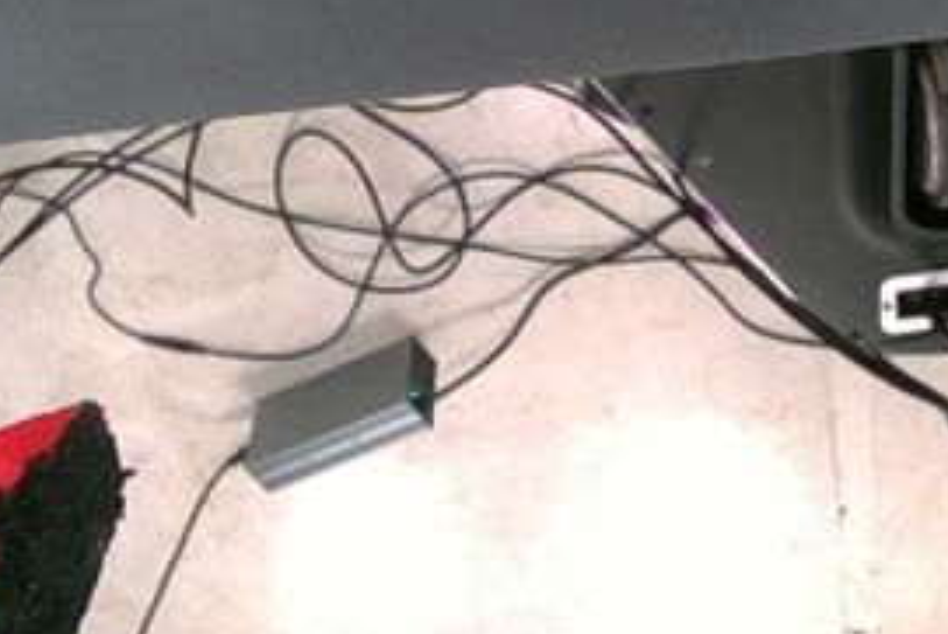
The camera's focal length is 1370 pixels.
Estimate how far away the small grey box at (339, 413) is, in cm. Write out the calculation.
Physical size ≈ 21.3 cm
Edges: (248, 449), (437, 375)
Apparent size = √((437 - 248)² + (449 - 375)²) = 203 px
Distance from the camera = focal length × physical size / apparent size = 1370 × 21.3 / 203 = 143.7 cm
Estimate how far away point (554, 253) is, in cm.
137.3
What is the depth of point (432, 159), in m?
1.300
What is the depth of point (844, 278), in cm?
99.9
